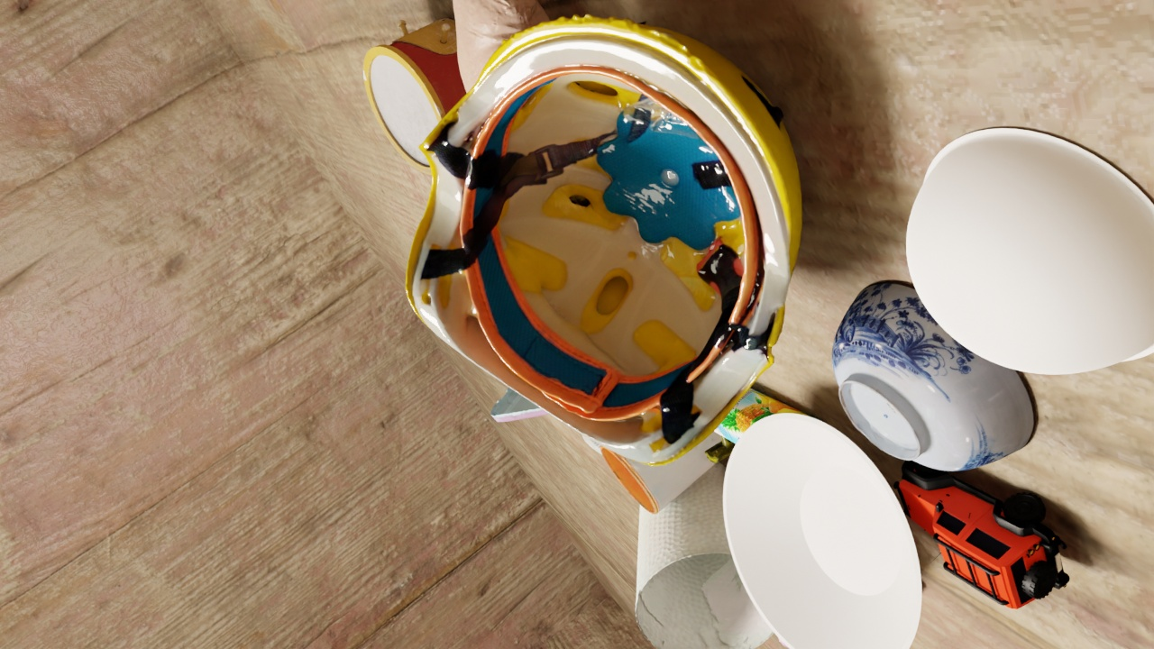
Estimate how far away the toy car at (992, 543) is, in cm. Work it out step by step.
Endpoints: (902, 476), (1068, 580)
Real span ≈ 11.0 cm
Apparent span = √((1068 - 902)² + (580 - 476)²) = 196 px
Focal length ≈ 830 px
Depth = focal length × real span / apparent span = 830 × 11.0 / 196 = 46.6 cm
